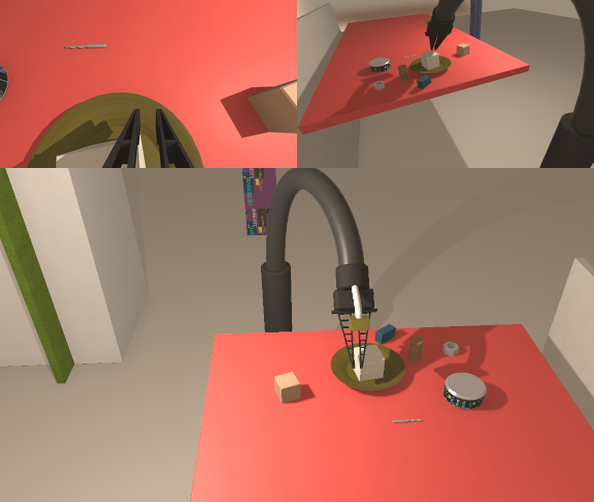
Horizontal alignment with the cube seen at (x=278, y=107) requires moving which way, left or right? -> Looks like right.
